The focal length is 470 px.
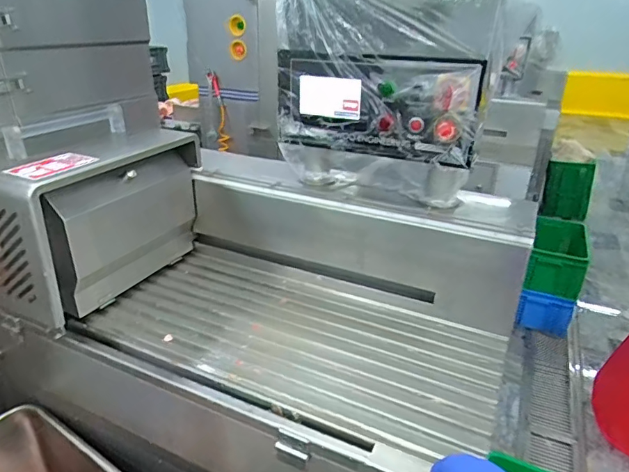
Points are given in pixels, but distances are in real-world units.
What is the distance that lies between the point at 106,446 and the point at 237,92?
1.984m

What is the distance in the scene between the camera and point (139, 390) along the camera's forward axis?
1142 mm

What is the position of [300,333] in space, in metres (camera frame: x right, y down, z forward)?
(-0.030, 0.215, 1.027)

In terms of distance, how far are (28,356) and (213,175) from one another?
619 mm

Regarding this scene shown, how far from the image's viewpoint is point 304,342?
3.269 feet

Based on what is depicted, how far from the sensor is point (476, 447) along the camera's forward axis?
76.5 cm

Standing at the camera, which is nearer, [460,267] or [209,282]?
[460,267]

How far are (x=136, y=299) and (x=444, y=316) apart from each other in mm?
732

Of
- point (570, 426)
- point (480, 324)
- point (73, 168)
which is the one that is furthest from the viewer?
point (570, 426)

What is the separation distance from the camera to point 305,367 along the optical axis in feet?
3.043

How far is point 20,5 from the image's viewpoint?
139.4cm

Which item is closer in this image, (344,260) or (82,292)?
(82,292)

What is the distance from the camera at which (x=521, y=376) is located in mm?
2344

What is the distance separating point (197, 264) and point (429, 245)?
2.083 feet

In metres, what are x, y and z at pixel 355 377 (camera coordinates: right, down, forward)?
(0.078, 0.273, 0.898)

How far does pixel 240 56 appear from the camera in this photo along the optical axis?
99.49 inches

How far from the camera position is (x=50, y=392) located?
1112 mm

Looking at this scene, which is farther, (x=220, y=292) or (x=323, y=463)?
(x=220, y=292)

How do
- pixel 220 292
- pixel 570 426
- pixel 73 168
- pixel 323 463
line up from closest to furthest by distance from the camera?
pixel 323 463 → pixel 73 168 → pixel 220 292 → pixel 570 426

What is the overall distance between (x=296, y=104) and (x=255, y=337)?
572 millimetres

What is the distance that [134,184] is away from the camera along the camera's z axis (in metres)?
1.077

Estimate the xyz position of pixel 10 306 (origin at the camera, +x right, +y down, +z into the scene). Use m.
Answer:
(-0.668, 0.155, 1.023)

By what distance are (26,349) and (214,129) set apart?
182.6 centimetres
